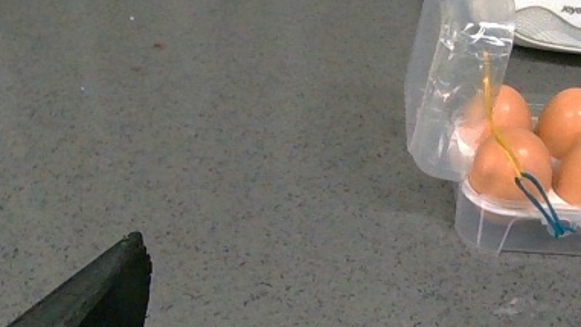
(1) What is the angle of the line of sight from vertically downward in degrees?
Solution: about 54 deg
